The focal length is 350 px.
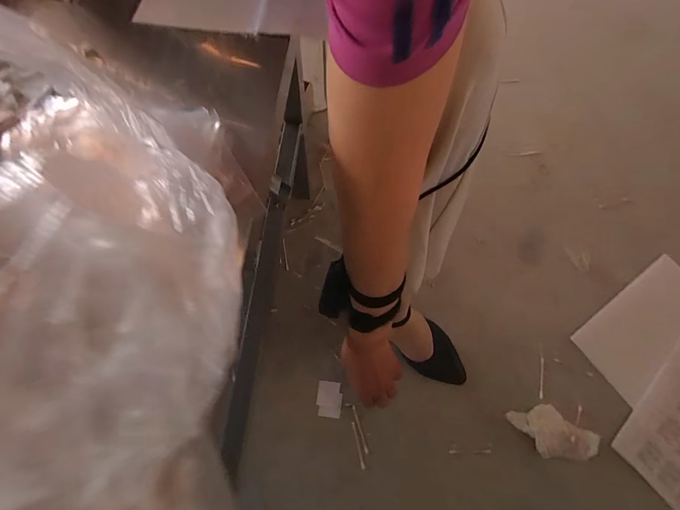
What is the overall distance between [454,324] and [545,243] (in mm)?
275

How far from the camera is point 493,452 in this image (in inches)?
23.23

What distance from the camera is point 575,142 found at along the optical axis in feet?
2.728

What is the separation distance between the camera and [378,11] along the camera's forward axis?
0.175 m

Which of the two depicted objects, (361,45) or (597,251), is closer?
(361,45)

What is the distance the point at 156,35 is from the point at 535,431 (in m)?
0.799

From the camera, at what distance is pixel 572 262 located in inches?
28.34

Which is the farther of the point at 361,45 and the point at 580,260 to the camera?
the point at 580,260

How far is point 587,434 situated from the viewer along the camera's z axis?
59.3 cm

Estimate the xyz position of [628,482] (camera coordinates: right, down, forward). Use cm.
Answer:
(47.2, 37.2, 56.7)

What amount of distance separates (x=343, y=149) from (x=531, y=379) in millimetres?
603

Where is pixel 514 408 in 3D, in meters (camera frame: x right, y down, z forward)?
(0.308, 0.272, 0.610)

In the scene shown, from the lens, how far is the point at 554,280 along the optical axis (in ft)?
2.349

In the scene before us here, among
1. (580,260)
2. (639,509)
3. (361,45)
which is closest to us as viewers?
(361,45)

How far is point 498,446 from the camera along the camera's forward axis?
59.3cm

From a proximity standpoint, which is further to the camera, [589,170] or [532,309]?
[589,170]

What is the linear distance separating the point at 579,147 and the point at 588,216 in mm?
183

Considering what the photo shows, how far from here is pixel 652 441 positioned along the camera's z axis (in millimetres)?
632

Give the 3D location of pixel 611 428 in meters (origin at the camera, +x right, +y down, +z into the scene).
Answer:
(0.453, 0.290, 0.578)

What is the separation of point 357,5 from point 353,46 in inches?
0.79

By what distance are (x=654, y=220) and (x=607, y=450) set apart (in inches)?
17.80

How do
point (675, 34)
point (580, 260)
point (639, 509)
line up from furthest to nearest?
point (675, 34) → point (580, 260) → point (639, 509)

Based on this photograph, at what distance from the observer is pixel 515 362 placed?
655mm
